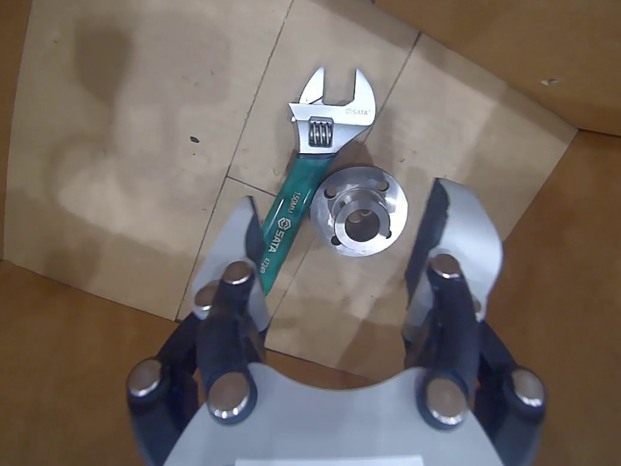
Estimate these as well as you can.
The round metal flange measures 5.2 cm across.
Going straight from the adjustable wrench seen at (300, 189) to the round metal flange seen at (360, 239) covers 4.3 cm.
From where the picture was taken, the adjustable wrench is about 15.6 cm away.
